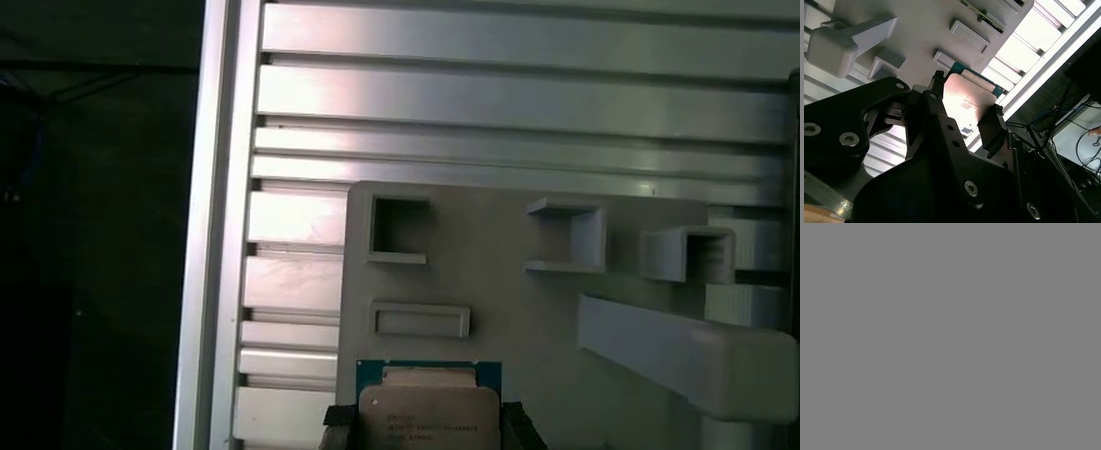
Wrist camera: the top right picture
measured distance the cpu at [967, 99] to the surface at [1011, 50] = 17 centimetres.
distance camera to the cpu at [967, 99] = 15 centimetres.
camera-nearest of the surface at [1011, 50] and the surface at [1030, 105] = The surface at [1011, 50].
lens-to-surface at [918, 139] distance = 9 centimetres.
